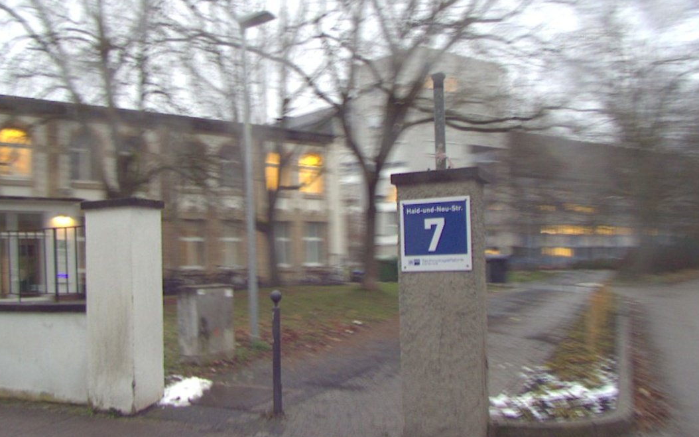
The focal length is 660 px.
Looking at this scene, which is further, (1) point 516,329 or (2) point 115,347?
(1) point 516,329

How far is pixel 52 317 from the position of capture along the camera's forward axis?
6162mm

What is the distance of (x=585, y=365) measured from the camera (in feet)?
23.8

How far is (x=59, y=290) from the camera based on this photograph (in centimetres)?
632

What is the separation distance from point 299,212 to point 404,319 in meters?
29.1

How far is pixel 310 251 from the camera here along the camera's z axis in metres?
34.9

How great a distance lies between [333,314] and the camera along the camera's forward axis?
43.8ft

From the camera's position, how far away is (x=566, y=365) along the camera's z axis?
298 inches

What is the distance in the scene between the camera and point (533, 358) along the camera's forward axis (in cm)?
842

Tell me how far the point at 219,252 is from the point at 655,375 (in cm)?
2490

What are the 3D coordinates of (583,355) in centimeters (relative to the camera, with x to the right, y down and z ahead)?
(277, 159, 831)

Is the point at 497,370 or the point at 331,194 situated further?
the point at 331,194

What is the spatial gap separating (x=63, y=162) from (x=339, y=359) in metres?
21.4

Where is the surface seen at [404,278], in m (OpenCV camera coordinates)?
(0.38, 0.42, 4.89)

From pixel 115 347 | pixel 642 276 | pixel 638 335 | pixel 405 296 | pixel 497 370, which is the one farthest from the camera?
pixel 642 276

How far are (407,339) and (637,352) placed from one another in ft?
15.8

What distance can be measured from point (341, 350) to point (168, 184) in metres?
21.5

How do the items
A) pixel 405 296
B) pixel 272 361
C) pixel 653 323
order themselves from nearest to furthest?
pixel 405 296 < pixel 272 361 < pixel 653 323

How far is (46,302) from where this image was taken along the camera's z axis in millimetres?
6173

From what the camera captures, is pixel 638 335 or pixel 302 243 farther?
pixel 302 243

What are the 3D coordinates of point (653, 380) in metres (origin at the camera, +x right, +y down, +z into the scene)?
(3.01, 1.58, 7.03)

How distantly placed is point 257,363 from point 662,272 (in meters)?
27.1

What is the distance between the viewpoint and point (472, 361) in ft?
26.6
